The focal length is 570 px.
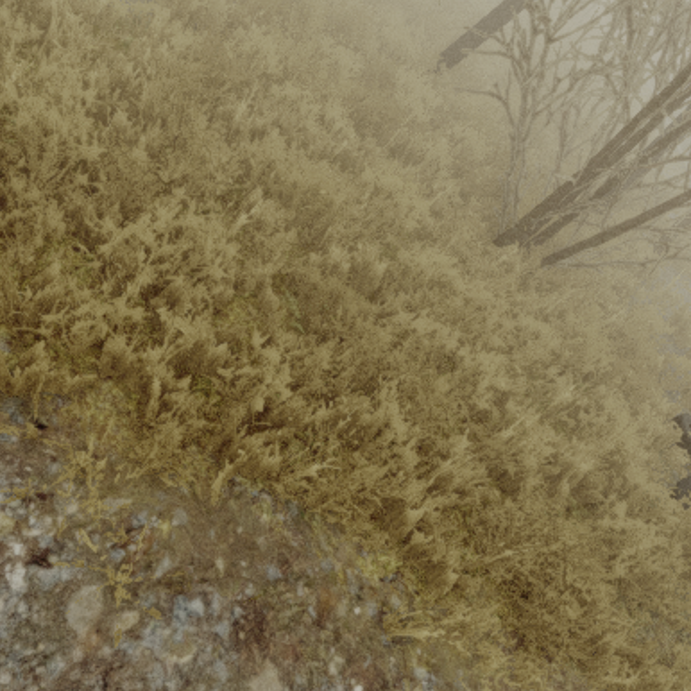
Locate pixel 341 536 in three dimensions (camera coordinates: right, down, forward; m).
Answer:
(-0.03, 1.17, 3.54)

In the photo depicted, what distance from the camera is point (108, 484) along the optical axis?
292cm

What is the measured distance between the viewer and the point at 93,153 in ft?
11.1

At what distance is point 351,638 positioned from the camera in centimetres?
321

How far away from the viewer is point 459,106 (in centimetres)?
816

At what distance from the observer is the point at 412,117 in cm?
705

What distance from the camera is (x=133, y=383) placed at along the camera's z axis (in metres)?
3.25

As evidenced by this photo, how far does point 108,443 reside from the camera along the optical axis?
3032mm

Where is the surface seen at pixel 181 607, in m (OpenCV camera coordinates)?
(-0.80, 1.27, 2.80)

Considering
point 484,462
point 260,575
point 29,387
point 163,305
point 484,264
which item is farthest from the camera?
point 484,264

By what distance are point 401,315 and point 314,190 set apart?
133 centimetres

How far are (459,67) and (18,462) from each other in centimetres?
840

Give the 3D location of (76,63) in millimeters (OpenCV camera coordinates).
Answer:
(-1885, -1977, 3934)

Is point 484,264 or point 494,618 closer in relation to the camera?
point 494,618

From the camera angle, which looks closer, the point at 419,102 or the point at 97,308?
the point at 97,308

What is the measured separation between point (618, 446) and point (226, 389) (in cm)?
362

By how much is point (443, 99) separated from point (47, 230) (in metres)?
6.32

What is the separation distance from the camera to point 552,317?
6.03m

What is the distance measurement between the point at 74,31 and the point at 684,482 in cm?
656

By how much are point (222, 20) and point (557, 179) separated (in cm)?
414

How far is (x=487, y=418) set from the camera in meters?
4.98

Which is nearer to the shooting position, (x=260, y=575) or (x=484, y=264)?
(x=260, y=575)

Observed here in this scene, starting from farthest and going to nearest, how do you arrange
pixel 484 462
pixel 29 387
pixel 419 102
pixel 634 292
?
pixel 634 292
pixel 419 102
pixel 484 462
pixel 29 387
